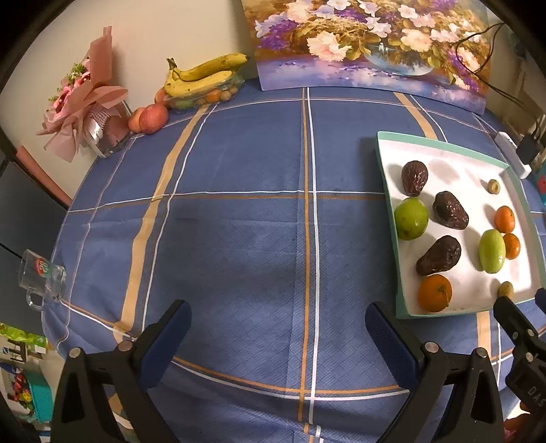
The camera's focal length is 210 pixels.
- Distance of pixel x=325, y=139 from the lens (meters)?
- 0.270 meters
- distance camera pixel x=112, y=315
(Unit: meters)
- 0.210 meters
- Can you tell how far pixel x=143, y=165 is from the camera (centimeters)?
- 33.4 centimeters
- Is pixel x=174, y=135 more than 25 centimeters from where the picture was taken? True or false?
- True
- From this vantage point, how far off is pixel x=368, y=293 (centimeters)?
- 18.0 centimeters
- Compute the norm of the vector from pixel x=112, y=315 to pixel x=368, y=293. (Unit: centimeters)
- 31.8 centimeters
